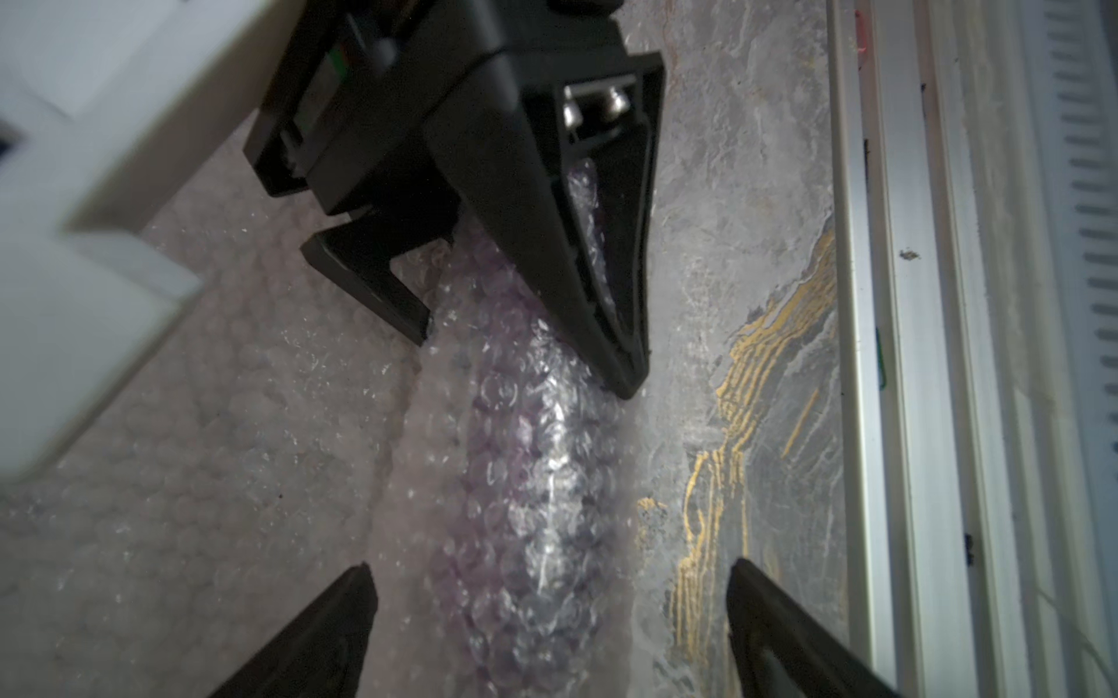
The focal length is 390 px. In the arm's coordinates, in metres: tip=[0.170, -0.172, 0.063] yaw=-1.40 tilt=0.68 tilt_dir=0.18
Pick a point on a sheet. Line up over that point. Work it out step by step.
Sheet: pixel (211, 422)
Where the gripper would land: (549, 578)
Error right in the picture ≈ -0.132 m
Error up in the picture ≈ 0.040 m
Picture right, in the arm's axes = (cos(yaw), sin(yaw)) = (cos(-1.40), sin(-1.40)) = (0.170, -0.985)
Picture up, in the arm's axes = (-sin(yaw), cos(yaw)) = (0.985, 0.170)
Move = error right × picture right + error up × picture up = -0.132 × (0.170, -0.985) + 0.040 × (0.985, 0.170) = (0.017, 0.137) m
Target = tip + move = (0.170, -0.172) + (0.017, 0.137) = (0.187, -0.035) m
Distance to move = √(0.017² + 0.137²) = 0.138 m
Lined up already (within 0.02 m)? 0.138 ≥ 0.02, so no
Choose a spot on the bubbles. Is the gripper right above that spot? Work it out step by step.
Bubbles: pixel (533, 513)
Where the gripper would land: (549, 578)
Error right in the picture ≈ -0.003 m
Error up in the picture ≈ 0.016 m
Picture right, in the arm's axes = (cos(yaw), sin(yaw)) = (cos(-1.40), sin(-1.40)) = (0.170, -0.985)
Picture up, in the arm's axes = (-sin(yaw), cos(yaw)) = (0.985, 0.170)
Move = error right × picture right + error up × picture up = -0.003 × (0.170, -0.985) + 0.016 × (0.985, 0.170) = (0.015, 0.006) m
Target = tip + move = (0.170, -0.172) + (0.015, 0.006) = (0.185, -0.166) m
Distance to move = √(0.015² + 0.006²) = 0.016 m
Lined up (within 0.02 m)? 0.016 < 0.02, so yes
